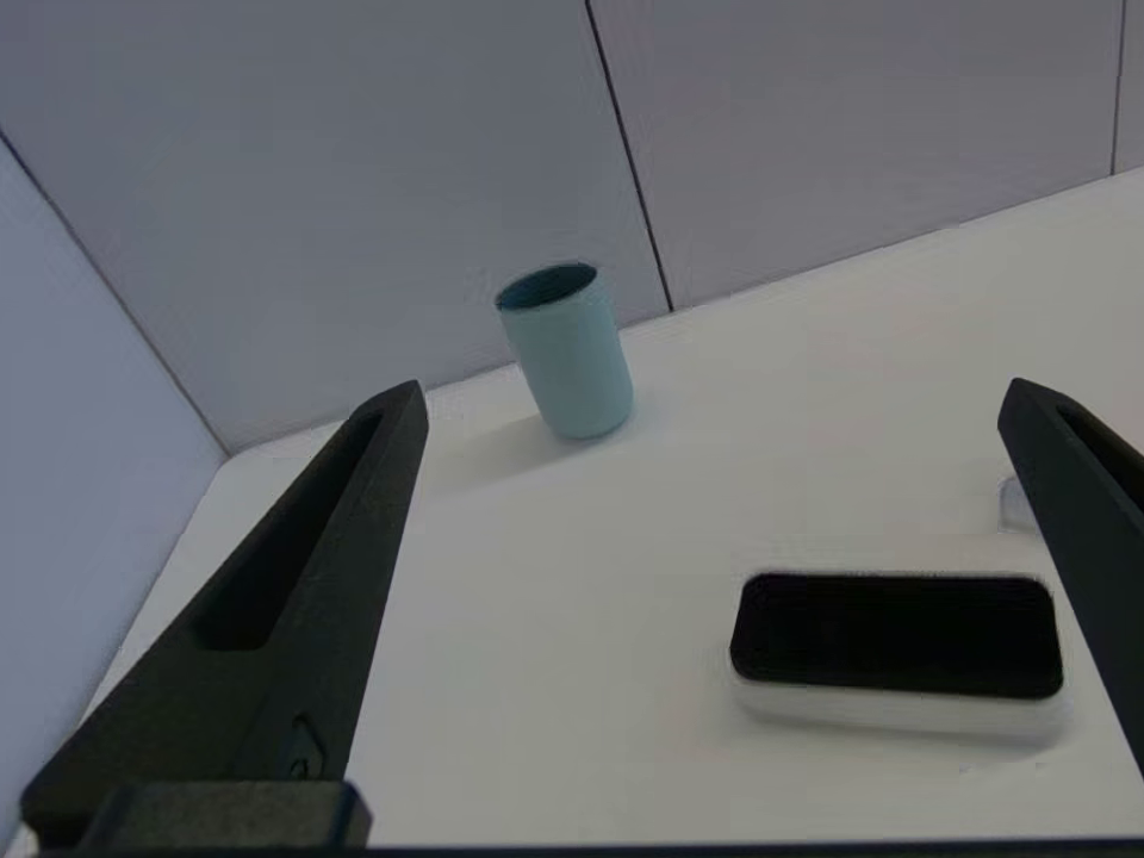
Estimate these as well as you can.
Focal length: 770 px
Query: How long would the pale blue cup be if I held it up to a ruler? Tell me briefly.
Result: I'd guess 124 millimeters.
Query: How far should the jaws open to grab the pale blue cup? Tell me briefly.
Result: I'd say 68 millimeters.
